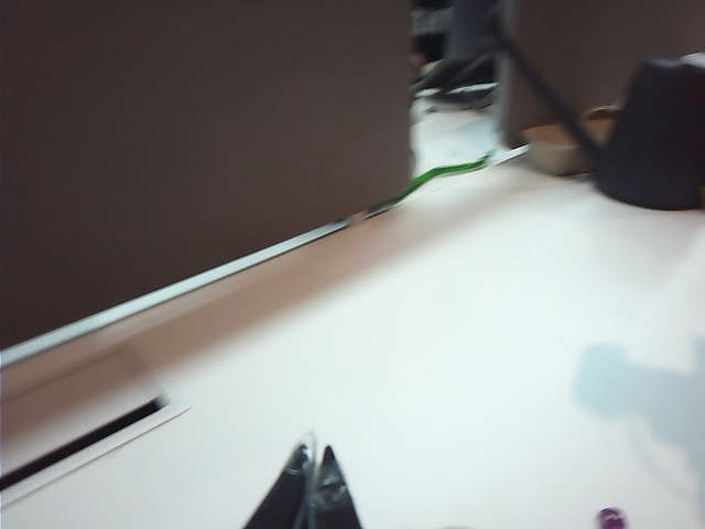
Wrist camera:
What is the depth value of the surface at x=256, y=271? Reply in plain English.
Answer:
Estimated at 554 mm.
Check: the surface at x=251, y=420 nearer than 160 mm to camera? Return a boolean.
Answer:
False
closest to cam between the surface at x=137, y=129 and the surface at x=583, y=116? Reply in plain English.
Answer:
The surface at x=137, y=129 sits closer.
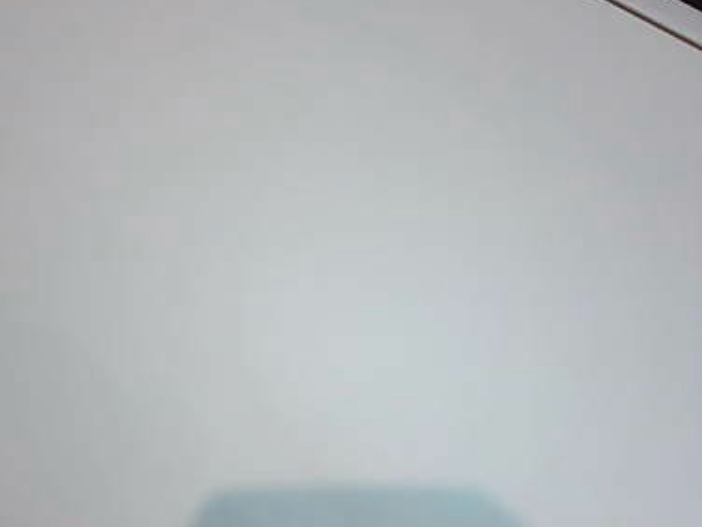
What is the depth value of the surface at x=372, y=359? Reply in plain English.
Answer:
Estimated at 226 mm.
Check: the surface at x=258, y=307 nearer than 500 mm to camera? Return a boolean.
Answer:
True
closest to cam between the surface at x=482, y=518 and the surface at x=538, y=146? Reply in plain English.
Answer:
The surface at x=482, y=518 sits closer.
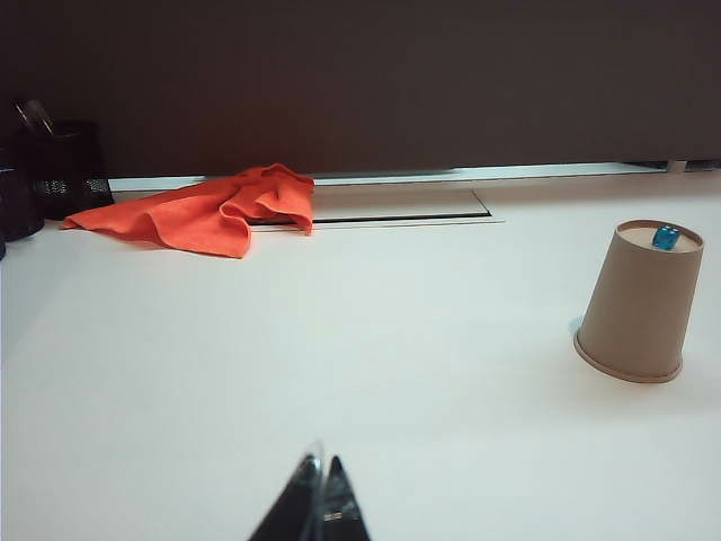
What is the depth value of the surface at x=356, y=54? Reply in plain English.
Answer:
Estimated at 622 mm.
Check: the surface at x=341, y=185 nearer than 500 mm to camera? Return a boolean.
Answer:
False
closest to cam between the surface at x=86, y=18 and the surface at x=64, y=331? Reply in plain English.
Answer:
The surface at x=64, y=331 sits closer.
